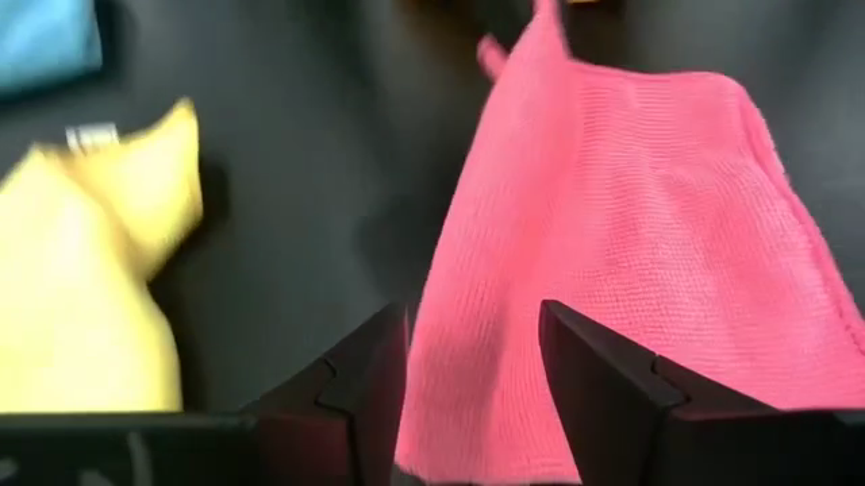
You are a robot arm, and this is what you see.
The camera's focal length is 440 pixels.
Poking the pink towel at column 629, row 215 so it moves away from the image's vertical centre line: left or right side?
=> left
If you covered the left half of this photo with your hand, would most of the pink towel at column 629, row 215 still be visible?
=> yes
